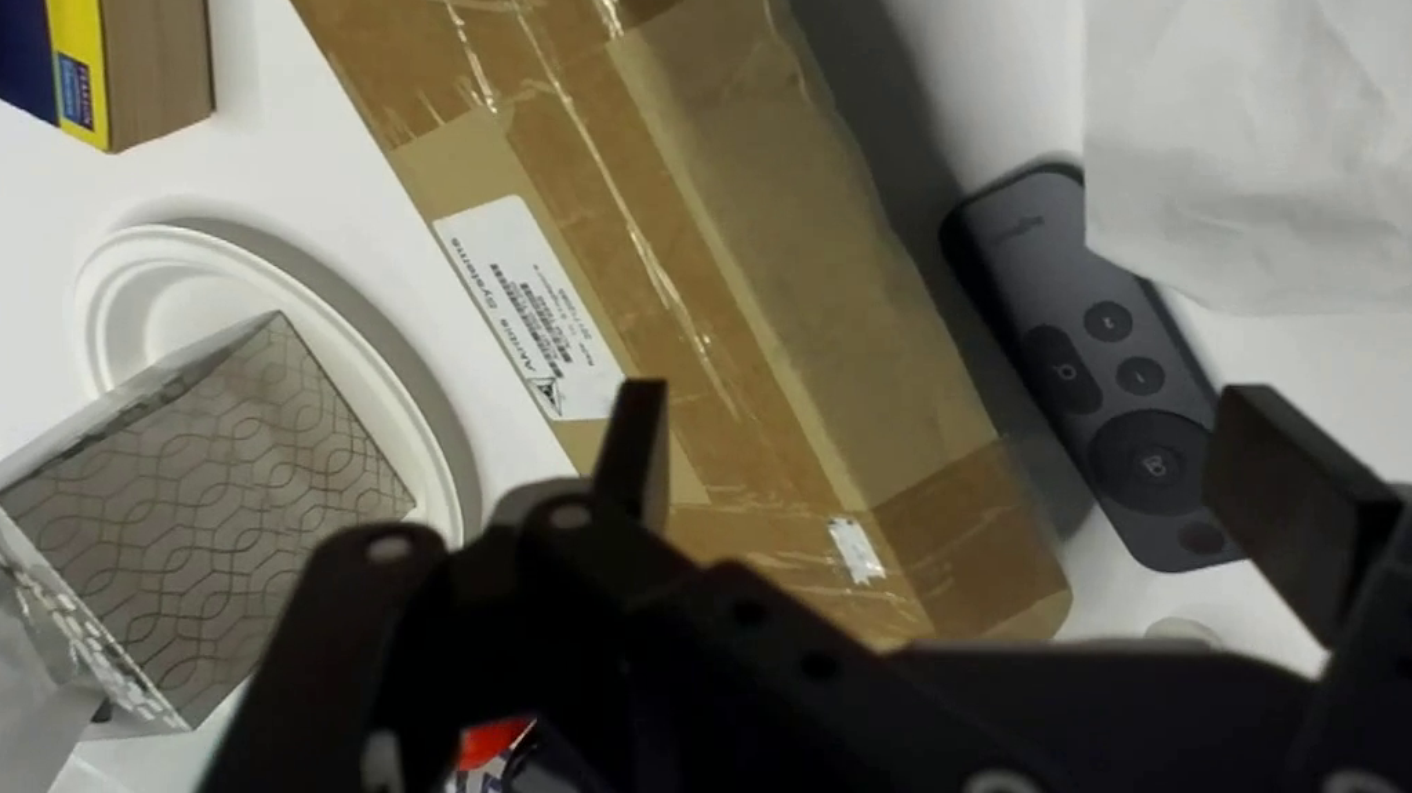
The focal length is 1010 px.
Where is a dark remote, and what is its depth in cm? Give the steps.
Pixel: (1136, 408)
Opposite edges: (1045, 414), (1179, 330)
Size in the image = sqrt((1179 - 1045)^2 + (414 - 330)^2) = 158 px
Real size ≈ 4.8 cm
Depth = focal length * real size / size in the image = 1010 * 4.8 / 158 = 30.7 cm
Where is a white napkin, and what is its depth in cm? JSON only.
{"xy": [1357, 77], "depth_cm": 24.0}
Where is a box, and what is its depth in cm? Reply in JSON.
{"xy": [736, 242], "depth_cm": 24.6}
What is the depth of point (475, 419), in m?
0.434
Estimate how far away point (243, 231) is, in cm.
43.2
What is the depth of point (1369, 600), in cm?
9.3
